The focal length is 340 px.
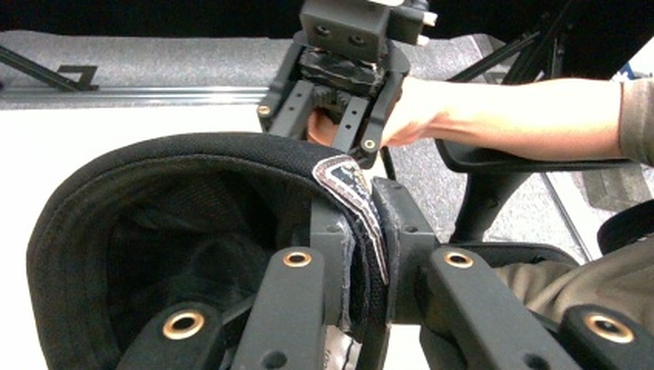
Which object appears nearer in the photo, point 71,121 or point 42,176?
point 42,176

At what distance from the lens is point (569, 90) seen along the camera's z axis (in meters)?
0.33

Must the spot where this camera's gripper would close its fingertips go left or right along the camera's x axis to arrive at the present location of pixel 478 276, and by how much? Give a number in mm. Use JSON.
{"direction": "right", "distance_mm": 19}

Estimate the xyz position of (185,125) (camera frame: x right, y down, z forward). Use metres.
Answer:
(-0.170, -0.072, 0.402)

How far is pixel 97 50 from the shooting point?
1438mm

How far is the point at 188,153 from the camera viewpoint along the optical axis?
0.09 metres

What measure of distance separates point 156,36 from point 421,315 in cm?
171.6

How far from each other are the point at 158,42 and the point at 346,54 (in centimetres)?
162.0

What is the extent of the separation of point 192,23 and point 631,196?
180.6cm

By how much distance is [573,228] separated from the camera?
1160 mm

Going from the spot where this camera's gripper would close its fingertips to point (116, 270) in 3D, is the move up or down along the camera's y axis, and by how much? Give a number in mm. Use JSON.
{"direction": "down", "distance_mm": 24}

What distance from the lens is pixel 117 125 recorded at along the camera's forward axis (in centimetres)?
39.0

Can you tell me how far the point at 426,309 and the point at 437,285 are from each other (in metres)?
0.01

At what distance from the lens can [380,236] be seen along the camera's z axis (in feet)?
0.27

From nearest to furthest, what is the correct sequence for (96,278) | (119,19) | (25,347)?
1. (96,278)
2. (25,347)
3. (119,19)

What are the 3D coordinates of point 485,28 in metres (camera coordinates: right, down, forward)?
(0.736, -0.732, 1.551)

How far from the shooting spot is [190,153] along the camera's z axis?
0.279ft

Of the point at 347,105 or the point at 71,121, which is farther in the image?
the point at 71,121

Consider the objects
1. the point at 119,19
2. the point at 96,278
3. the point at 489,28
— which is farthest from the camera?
the point at 489,28

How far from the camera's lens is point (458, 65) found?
163.3 centimetres

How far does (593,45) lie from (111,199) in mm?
1489

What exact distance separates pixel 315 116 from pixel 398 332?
0.20 metres

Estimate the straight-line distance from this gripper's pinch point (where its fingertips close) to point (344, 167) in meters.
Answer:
0.03

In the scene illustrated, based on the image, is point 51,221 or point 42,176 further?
point 42,176

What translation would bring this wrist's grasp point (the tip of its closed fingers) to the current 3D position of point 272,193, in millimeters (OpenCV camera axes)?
(-32, -4, 23)

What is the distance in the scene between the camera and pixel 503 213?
1170mm

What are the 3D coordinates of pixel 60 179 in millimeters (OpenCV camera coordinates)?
(-275, -6, 343)
